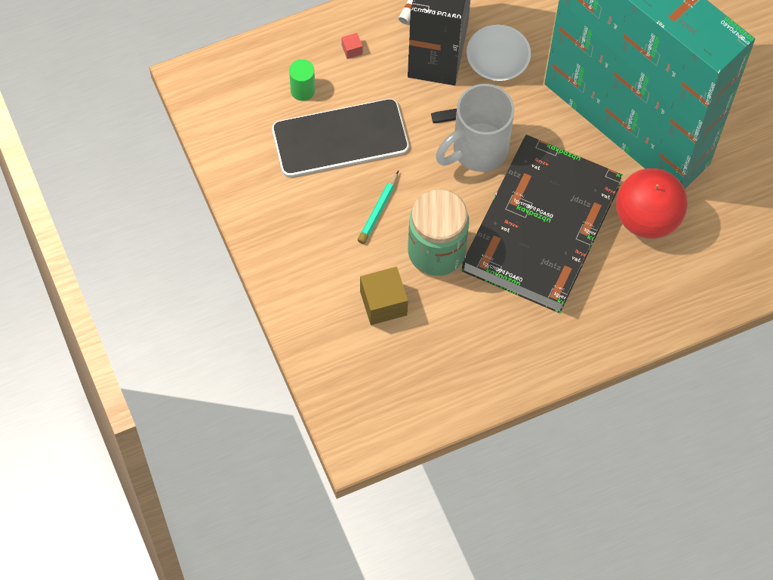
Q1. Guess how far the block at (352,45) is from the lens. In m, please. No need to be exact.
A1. 2.4 meters

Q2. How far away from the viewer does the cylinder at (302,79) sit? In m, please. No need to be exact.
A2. 2.4 meters

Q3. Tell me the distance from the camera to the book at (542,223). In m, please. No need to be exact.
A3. 2.3 meters

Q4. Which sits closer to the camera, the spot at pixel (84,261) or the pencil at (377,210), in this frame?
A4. the pencil at (377,210)

